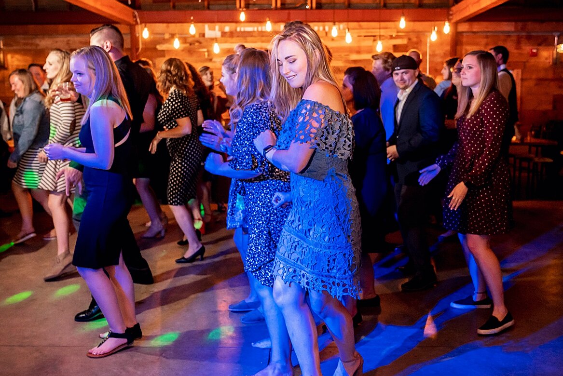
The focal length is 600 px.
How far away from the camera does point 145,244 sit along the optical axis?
546 cm

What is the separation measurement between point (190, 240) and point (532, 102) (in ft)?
29.5

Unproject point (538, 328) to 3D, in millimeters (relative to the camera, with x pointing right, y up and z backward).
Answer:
(1465, -798, -3364)

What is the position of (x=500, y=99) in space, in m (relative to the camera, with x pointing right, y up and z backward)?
(1.15, 0.47, -3.15)

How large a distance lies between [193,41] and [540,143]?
6.57 metres

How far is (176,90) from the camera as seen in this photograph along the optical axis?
15.8 feet

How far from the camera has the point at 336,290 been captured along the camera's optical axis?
7.42 ft

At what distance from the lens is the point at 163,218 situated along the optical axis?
19.4 ft

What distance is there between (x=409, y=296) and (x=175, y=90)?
2425 mm

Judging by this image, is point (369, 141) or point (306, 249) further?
point (369, 141)

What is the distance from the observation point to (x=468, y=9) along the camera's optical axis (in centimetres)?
1010

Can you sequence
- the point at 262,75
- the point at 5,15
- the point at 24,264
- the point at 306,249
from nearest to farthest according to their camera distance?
the point at 306,249
the point at 262,75
the point at 24,264
the point at 5,15

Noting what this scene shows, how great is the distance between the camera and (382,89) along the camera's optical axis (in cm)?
465

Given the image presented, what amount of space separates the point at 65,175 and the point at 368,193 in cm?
171

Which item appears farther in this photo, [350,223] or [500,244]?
[500,244]

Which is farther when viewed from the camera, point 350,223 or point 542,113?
point 542,113

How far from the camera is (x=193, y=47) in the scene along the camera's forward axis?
11.5 meters

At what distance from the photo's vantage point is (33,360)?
3.06m

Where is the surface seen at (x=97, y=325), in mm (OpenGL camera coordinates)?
(-1090, -815, -3541)

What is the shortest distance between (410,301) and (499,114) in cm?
138

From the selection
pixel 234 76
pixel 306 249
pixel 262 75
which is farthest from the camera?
pixel 234 76

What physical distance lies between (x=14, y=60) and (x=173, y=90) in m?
8.04

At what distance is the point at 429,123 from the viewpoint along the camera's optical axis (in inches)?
153
